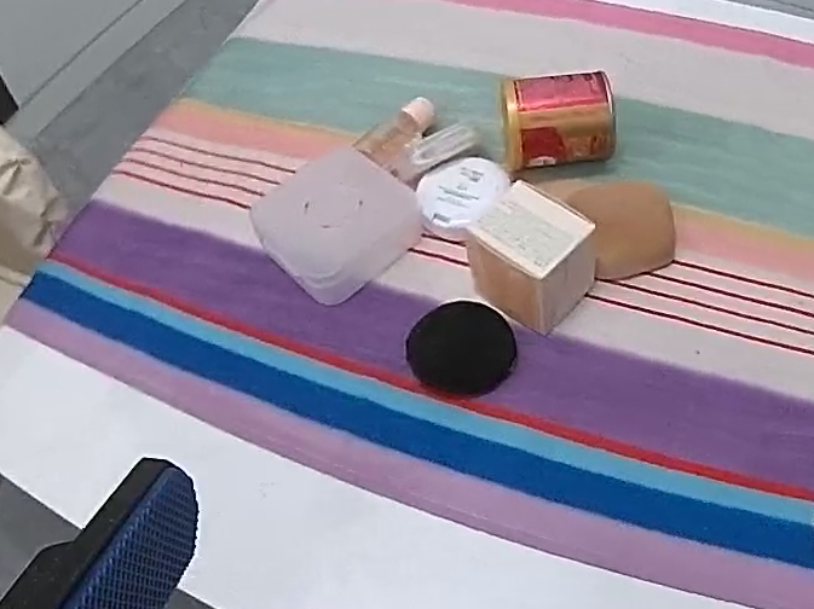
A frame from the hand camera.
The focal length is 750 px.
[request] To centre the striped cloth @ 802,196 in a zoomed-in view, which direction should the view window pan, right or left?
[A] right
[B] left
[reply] A
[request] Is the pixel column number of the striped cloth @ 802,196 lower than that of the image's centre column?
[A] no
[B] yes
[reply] A
